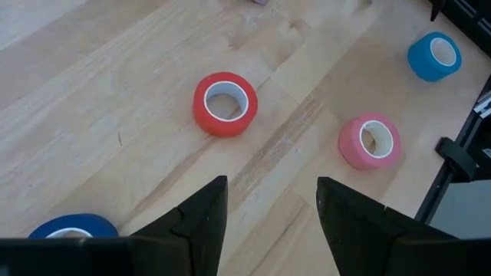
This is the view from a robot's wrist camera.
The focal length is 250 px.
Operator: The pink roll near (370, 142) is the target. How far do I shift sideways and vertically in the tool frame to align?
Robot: 13.4 centimeters right, 4.6 centimeters down
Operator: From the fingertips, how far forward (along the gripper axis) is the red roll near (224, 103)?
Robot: roughly 16.2 centimeters
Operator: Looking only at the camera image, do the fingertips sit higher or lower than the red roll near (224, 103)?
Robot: lower
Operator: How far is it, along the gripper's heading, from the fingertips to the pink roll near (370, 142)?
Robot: roughly 17.7 centimeters
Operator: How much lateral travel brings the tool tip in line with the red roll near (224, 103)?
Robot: 3.5 centimeters left
